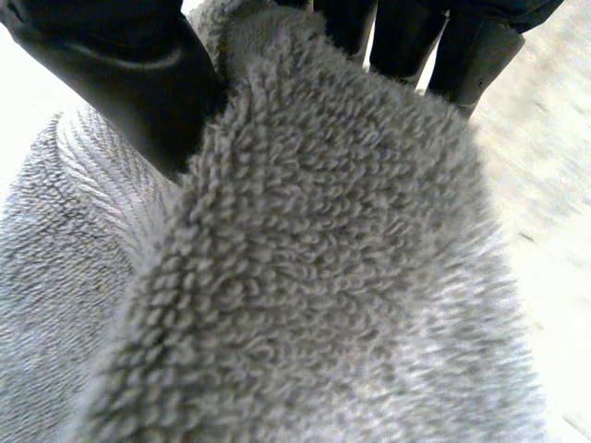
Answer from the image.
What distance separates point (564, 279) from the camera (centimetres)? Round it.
About 46 cm.
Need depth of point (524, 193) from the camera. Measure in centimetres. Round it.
About 48 cm.
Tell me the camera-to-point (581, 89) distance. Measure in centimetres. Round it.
About 45 cm.
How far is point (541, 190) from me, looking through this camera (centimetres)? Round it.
About 47 cm.
